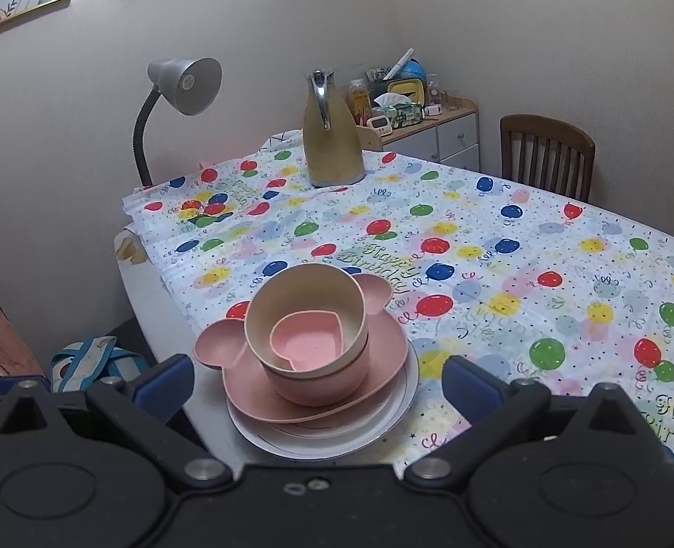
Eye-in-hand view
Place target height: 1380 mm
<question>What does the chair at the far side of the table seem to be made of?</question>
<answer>The chair seems to be made of wood.</answer>
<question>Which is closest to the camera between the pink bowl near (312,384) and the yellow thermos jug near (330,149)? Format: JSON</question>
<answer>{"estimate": "pink bowl"}</answer>
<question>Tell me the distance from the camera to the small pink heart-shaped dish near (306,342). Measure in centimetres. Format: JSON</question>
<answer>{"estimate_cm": 36.9}</answer>
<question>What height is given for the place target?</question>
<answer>1380 mm</answer>
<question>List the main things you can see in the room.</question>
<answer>Table, tablecloth, stacked dishes, jug, lamp, chair, cabinet</answer>
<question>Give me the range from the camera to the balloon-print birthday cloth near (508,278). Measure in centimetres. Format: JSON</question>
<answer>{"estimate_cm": 51.9}</answer>
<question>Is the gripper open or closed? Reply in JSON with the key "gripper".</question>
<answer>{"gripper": "open"}</answer>
